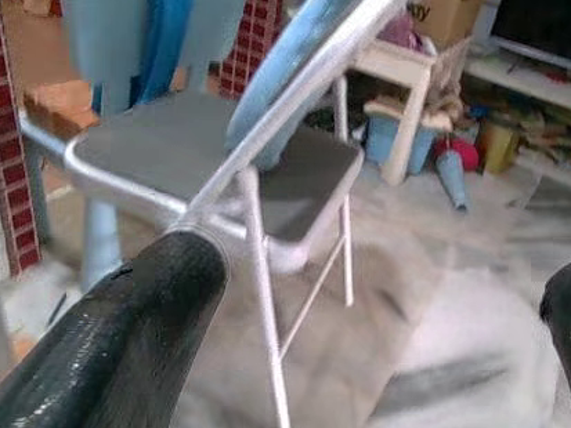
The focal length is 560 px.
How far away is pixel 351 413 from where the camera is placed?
0.993 meters

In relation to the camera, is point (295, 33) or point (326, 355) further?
point (326, 355)

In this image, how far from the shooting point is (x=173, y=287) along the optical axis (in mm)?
83

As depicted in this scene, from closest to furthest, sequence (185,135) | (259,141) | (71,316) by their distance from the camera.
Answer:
(71,316) → (259,141) → (185,135)

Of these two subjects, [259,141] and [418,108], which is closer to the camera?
[259,141]

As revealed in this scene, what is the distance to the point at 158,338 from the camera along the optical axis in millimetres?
78

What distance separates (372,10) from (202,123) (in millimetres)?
447

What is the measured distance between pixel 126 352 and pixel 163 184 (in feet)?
2.384

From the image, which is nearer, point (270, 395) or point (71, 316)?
point (71, 316)

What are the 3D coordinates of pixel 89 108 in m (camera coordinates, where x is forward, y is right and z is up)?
(1.070, -0.354, 0.190)

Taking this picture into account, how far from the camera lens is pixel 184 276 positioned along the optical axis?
3.45 inches

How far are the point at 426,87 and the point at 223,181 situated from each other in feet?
3.465

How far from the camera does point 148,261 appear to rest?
0.089 m

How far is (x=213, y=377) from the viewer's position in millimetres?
1027

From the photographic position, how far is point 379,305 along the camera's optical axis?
4.114 feet

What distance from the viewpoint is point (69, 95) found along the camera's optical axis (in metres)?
1.101

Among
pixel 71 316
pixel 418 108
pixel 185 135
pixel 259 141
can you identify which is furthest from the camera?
pixel 418 108

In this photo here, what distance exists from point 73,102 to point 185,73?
0.212 m

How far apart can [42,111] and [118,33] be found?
11.40 inches

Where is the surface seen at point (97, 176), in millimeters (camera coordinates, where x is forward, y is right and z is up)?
(781, -250, 49)

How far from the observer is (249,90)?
777mm

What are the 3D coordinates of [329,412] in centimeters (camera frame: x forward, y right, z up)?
(99.1, 8.0, -35.7)

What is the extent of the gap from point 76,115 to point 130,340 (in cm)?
105.9
